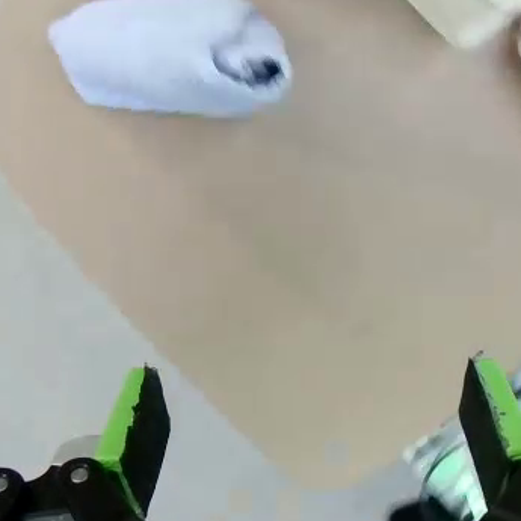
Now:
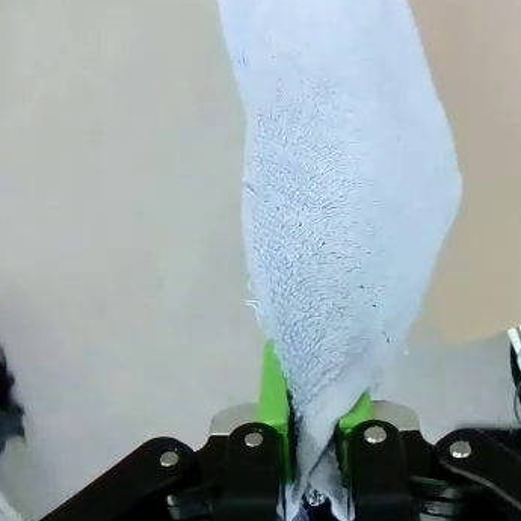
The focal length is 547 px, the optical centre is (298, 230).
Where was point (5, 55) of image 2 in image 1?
out of view
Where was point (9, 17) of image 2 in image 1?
out of view
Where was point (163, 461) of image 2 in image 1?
on the gripper
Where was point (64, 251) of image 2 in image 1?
out of view
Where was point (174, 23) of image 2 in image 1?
out of view
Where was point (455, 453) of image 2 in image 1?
on the gripper
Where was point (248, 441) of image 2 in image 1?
on the gripper
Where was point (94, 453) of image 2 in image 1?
out of view
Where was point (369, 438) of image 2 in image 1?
on the gripper
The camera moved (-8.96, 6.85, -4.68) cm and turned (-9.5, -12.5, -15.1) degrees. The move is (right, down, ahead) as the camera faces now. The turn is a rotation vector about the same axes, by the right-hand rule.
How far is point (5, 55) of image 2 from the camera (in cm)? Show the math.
In image 1: out of view, so can't triangulate
Depth by eye ≈ 171.7 cm
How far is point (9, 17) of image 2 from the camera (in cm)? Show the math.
In image 1: out of view, so can't triangulate
Depth by eye ≈ 165.7 cm
